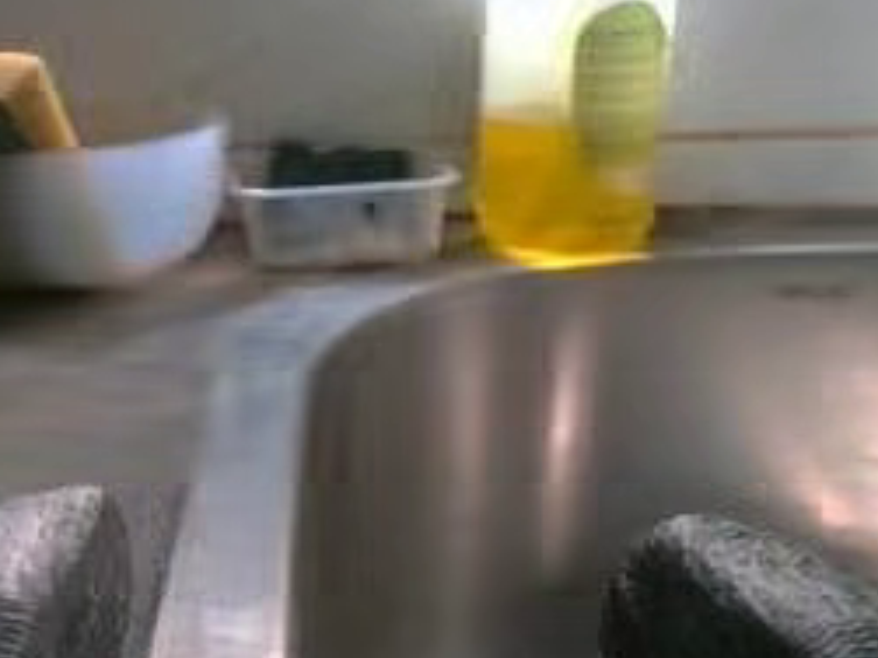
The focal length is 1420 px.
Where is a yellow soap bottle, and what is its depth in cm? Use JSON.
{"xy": [578, 5], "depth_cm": 51.9}
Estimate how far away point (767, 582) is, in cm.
8.4
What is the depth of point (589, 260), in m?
0.550
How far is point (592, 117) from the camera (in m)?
0.526
